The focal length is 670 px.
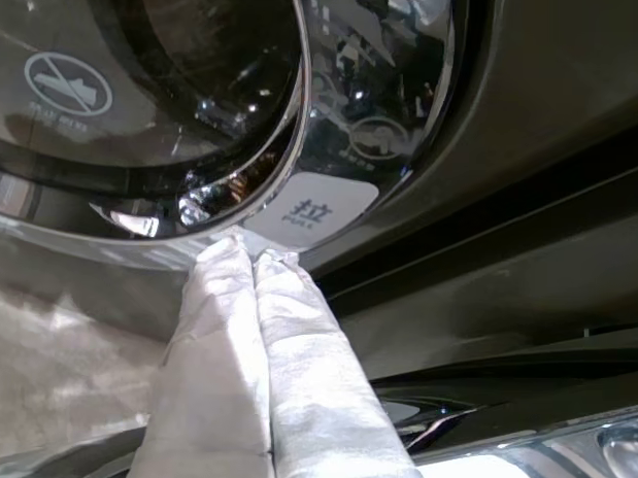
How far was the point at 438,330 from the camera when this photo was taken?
0.614 metres

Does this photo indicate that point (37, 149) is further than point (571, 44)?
Yes

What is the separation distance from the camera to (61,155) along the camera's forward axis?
481 mm

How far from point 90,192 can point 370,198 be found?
229 millimetres

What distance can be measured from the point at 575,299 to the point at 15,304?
2.255ft

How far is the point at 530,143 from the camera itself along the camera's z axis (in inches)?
13.89

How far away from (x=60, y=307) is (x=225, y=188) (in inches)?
21.81

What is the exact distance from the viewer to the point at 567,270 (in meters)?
0.481

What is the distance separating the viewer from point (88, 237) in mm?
498

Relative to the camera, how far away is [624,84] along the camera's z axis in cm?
30.9

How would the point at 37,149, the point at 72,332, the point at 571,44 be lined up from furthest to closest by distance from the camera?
the point at 72,332
the point at 37,149
the point at 571,44

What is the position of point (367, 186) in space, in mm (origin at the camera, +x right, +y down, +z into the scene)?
(23, -27, 377)

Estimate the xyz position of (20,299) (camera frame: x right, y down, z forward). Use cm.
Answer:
(-41.2, 8.1, 86.2)

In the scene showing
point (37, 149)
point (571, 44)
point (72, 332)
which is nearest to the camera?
point (571, 44)

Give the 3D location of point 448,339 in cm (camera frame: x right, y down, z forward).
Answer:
(11.1, 9.1, 62.6)

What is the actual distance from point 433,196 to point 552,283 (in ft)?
0.462

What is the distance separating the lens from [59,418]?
2.752ft

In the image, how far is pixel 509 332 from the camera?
57.5 centimetres

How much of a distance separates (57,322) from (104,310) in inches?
3.38

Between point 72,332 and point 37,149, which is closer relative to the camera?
point 37,149

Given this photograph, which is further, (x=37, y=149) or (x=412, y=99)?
(x=37, y=149)

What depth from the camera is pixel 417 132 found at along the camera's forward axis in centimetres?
34.7

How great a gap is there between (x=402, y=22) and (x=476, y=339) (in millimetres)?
372
